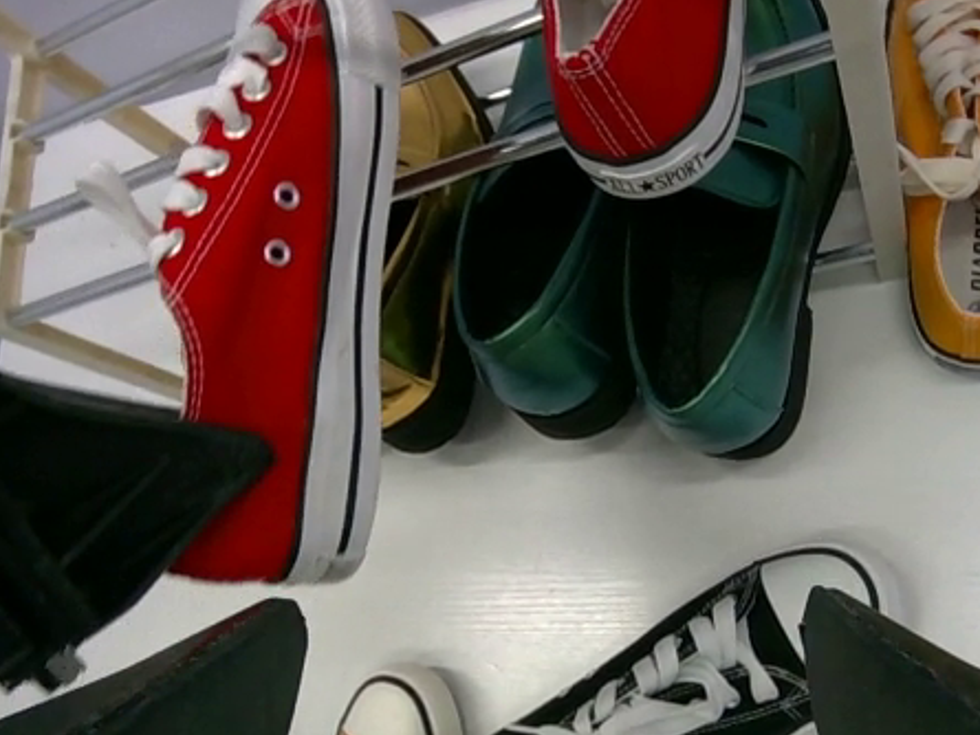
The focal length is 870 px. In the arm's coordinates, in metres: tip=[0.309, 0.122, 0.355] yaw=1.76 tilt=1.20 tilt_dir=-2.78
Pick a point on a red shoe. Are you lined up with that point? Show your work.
Red shoe: pixel (644, 40)
Going straight down, the gripper lands at: (837, 707)
Offset right in the picture: about -0.002 m
Offset up in the picture: about 0.184 m
Picture right, in the arm's axes = (cos(yaw), sin(yaw)) = (cos(1.76), sin(1.76)) = (-0.188, 0.982)
Picture up, in the arm's axes = (-sin(yaw), cos(yaw)) = (-0.982, -0.188)
Move = offset right * picture right + offset up * picture up = -0.002 * (-0.188, 0.982) + 0.184 * (-0.982, -0.188) = (-0.180, -0.037) m
Goal = tip + move = (0.309, 0.122) + (-0.180, -0.037) = (0.129, 0.085) m
Length of the move = sqrt((-0.180)^2 + (-0.037)^2) = 0.184 m
Lined up (within 0.02 m)? 0.184 >= 0.02, so no
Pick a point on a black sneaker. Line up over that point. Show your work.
Black sneaker: pixel (705, 692)
Going straight down, the gripper lands at: (837, 707)
Offset right in the picture: about -0.052 m
Offset up in the picture: about 0.006 m
Picture right, in the arm's axes = (cos(yaw), sin(yaw)) = (cos(1.76), sin(1.76)) = (-0.188, 0.982)
Picture up, in the arm's axes = (-sin(yaw), cos(yaw)) = (-0.982, -0.188)
Move = offset right * picture right + offset up * picture up = -0.052 * (-0.188, 0.982) + 0.006 * (-0.982, -0.188) = (0.004, -0.052) m
Goal = tip + move = (0.309, 0.122) + (0.004, -0.052) = (0.313, 0.070) m
Length of the move = sqrt(0.004^2 + (-0.052)^2) = 0.052 m
Already lined up (within 0.02 m)? 0.052 >= 0.02, so no
